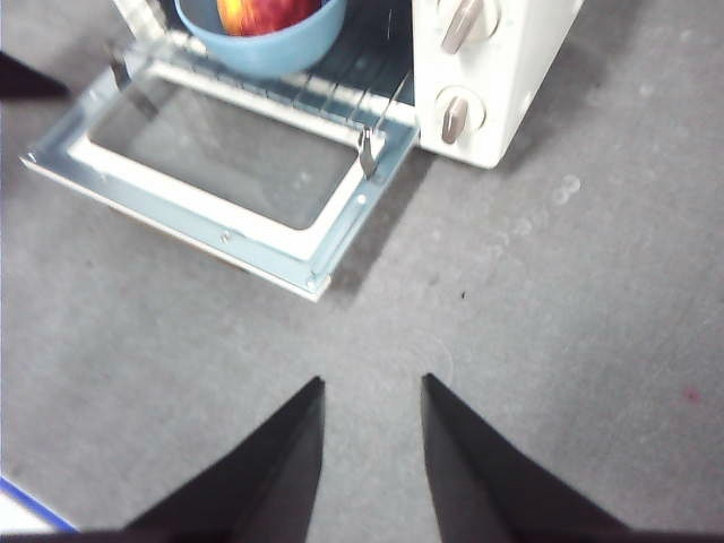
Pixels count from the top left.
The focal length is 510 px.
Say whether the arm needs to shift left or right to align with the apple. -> left
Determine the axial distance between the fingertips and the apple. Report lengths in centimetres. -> about 29.1cm
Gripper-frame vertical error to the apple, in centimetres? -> 10.7cm up
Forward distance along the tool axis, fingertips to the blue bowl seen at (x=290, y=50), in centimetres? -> about 27.2cm
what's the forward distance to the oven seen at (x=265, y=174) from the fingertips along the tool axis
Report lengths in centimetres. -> about 34.2cm
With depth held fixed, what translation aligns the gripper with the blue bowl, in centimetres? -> 5.5cm to the left, 8.5cm up
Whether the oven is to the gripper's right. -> no
